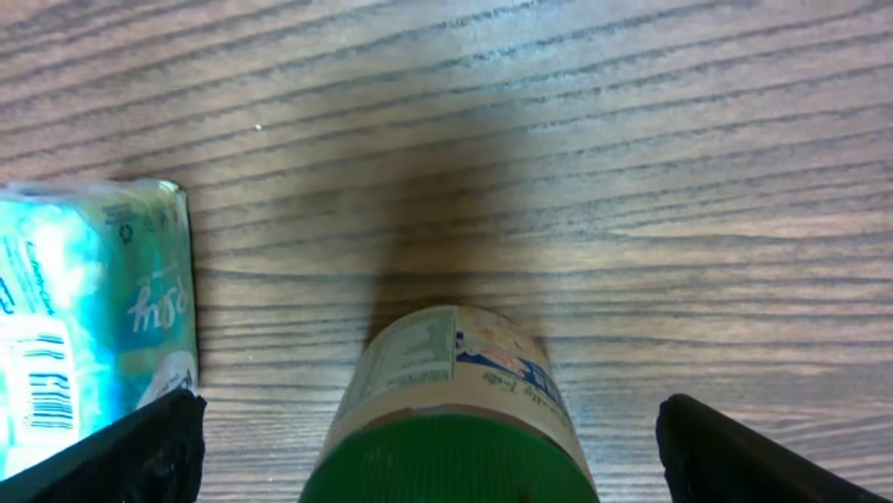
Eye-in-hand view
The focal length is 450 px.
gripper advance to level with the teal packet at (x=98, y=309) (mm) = 16
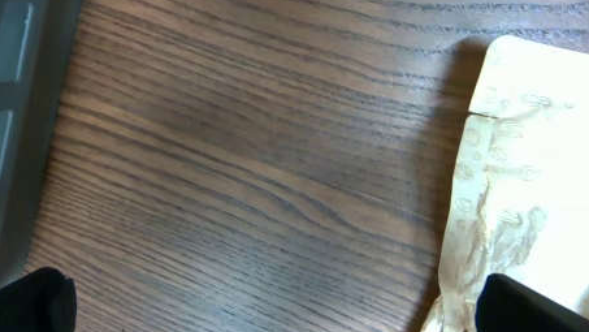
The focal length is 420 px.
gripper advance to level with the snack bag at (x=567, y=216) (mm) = 29
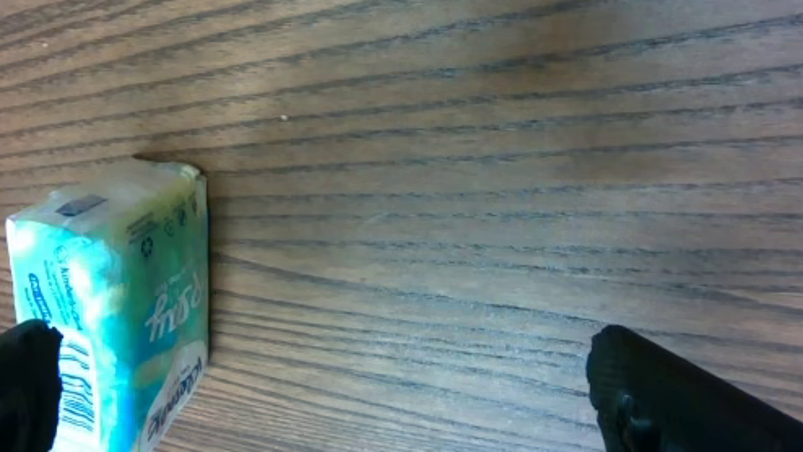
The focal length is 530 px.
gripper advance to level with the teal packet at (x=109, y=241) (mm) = 25
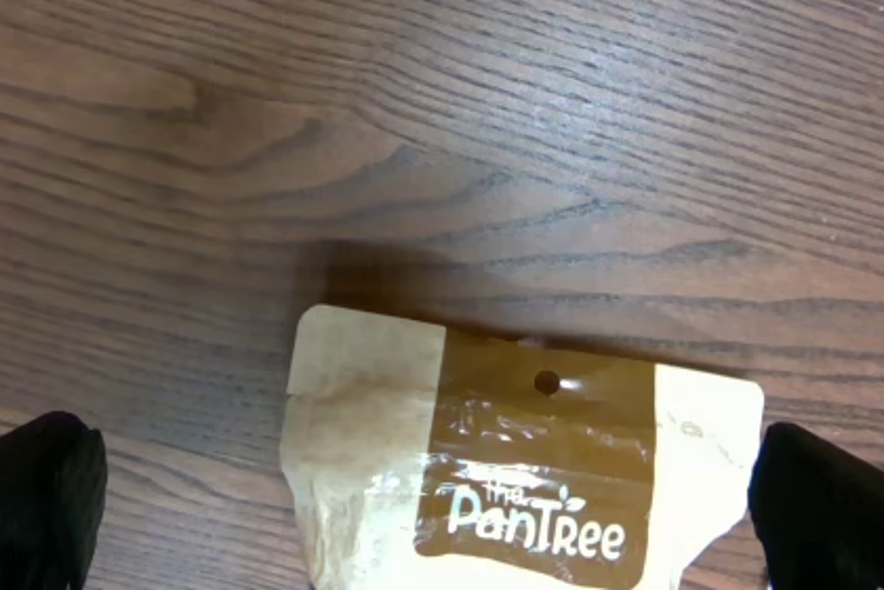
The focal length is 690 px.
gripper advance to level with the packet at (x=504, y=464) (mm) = 73
